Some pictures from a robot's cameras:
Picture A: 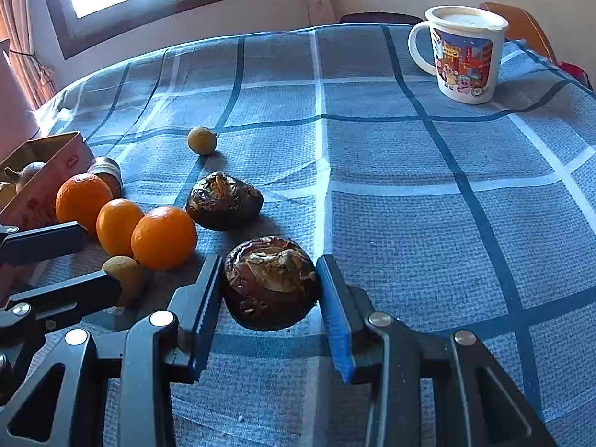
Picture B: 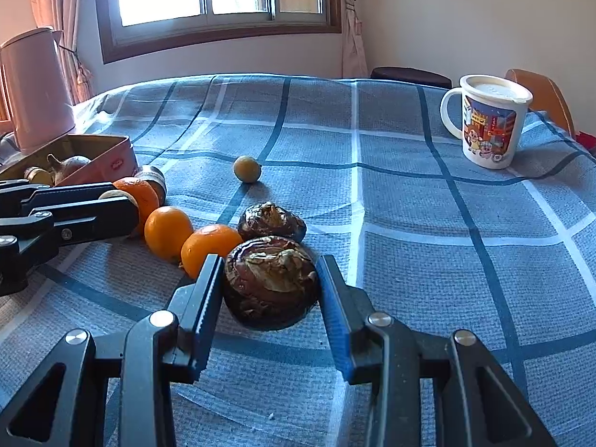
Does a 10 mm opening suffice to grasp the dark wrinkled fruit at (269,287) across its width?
Nope.
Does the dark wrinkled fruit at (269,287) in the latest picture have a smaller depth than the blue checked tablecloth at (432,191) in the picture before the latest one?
Yep.
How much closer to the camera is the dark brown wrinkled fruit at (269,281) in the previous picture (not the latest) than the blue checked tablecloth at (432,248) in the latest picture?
85 mm.
